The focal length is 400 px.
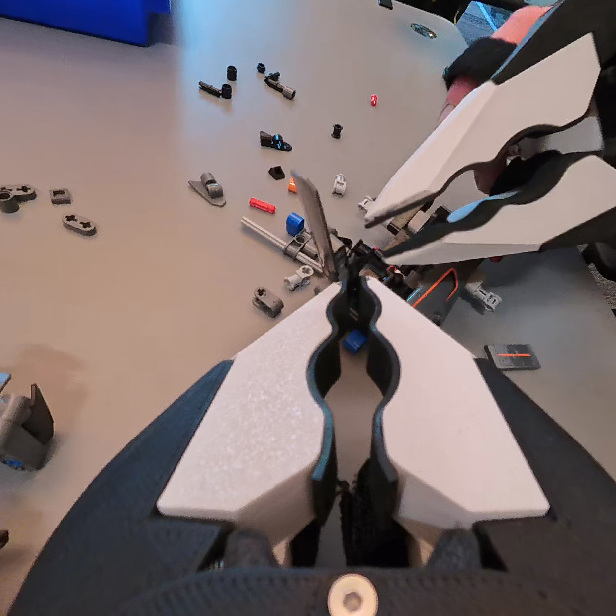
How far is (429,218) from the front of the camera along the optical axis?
0.209m

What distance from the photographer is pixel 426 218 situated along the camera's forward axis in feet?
0.703

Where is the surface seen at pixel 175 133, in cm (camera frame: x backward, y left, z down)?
(-27.6, 8.2, -11.1)

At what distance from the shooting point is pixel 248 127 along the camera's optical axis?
29.9 cm

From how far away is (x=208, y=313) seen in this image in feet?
0.654

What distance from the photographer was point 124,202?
0.759ft

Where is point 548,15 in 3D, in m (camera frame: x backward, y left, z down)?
(-0.135, -0.085, -0.102)

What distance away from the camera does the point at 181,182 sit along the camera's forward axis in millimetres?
250

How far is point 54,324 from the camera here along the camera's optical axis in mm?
182

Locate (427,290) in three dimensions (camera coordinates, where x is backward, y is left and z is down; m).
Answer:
(-0.184, -0.058, -0.008)

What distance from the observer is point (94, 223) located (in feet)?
0.716

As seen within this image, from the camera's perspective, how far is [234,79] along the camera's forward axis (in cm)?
33.0
